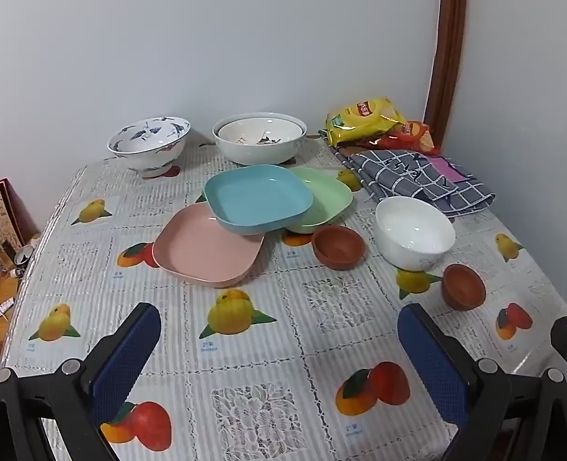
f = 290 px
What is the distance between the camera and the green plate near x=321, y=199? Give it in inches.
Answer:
19.1 inches
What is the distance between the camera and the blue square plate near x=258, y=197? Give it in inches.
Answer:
16.8 inches
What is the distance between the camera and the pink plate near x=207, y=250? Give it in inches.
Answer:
15.2 inches
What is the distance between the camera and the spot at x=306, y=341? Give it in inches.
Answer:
11.7 inches
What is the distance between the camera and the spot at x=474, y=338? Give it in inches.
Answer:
11.4 inches
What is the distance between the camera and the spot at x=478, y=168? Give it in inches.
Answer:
25.1 inches
